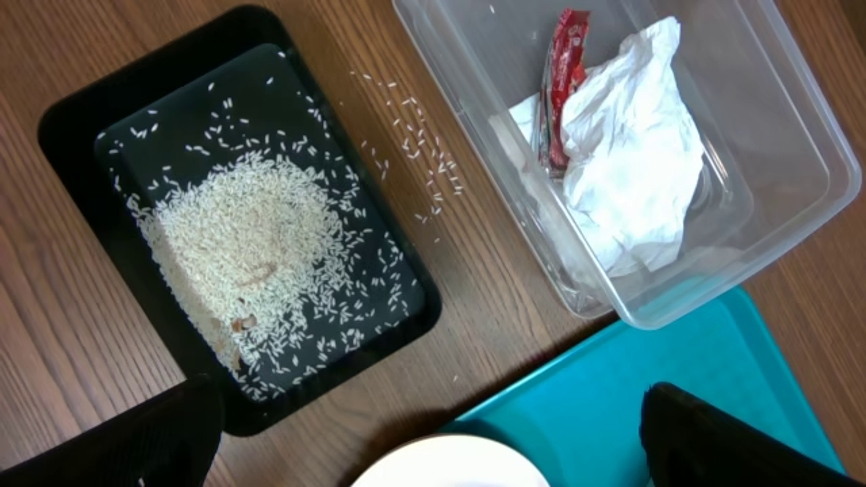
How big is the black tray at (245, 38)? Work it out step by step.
Actual span ≈ 27.5 cm
Opposite edges: (144, 58), (338, 383)
Span in pixels = sqrt((338 - 144)^2 + (383 - 58)^2) = 378 px
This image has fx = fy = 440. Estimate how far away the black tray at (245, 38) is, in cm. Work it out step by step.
Distance = focal length * actual span / span in pixels = 440 * 27.5 / 378 = 32.0 cm
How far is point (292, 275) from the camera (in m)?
0.350
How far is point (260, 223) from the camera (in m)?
0.347
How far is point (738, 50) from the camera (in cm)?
30.8
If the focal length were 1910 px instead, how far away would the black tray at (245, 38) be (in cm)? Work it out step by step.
Distance = focal length * actual span / span in pixels = 1910 * 27.5 / 378 = 139.0 cm
